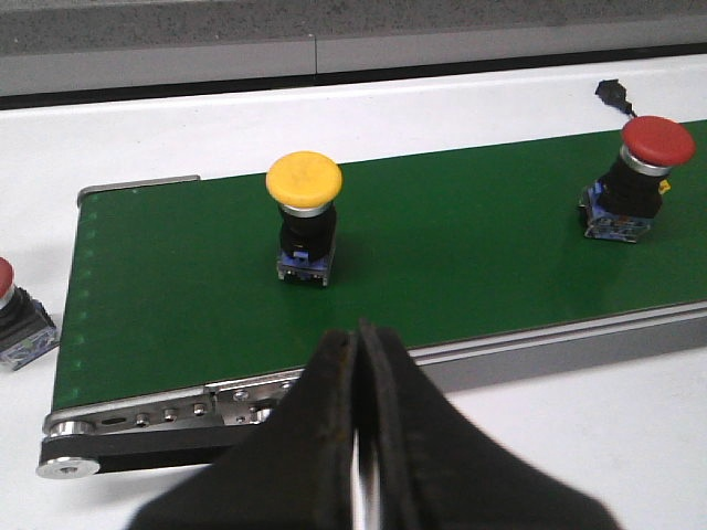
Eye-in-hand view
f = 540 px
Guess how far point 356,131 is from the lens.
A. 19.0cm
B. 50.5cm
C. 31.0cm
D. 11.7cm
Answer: B.
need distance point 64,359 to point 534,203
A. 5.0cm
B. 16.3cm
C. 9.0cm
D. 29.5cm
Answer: D.
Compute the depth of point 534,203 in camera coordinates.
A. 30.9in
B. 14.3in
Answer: B.
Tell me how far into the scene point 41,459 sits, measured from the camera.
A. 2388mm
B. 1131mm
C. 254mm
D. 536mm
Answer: C.
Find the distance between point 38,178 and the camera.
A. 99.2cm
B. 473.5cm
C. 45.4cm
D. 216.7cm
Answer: C.
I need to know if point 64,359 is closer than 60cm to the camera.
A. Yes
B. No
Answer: A.
